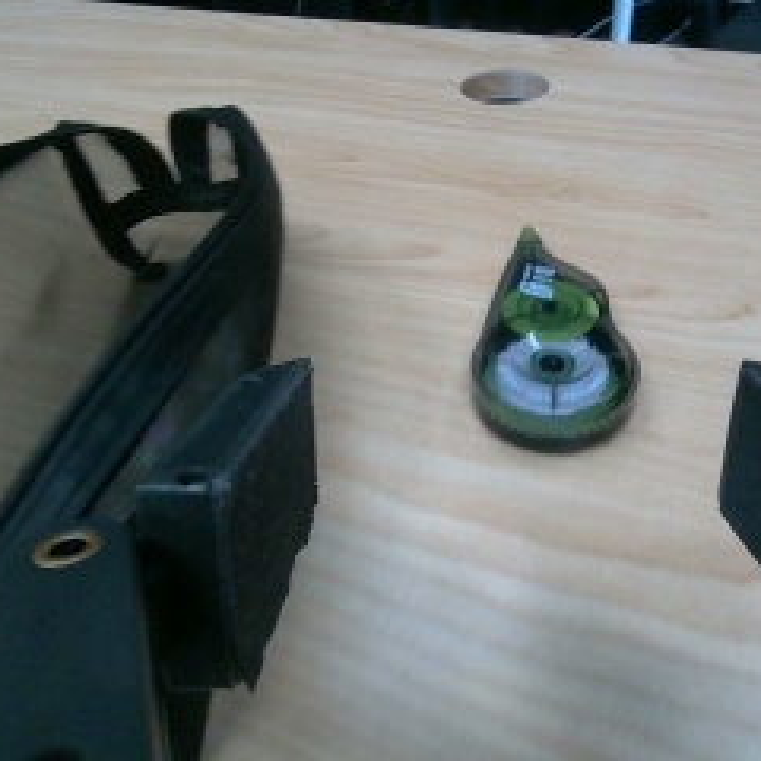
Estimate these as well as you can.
Q1. Pushing it away from the image centre, which direction does the correction tape roller go: right or left?
A1. right

Q2. If the camera wanted to lean toward the correction tape roller, which way would it lean, left or right?
A2. right

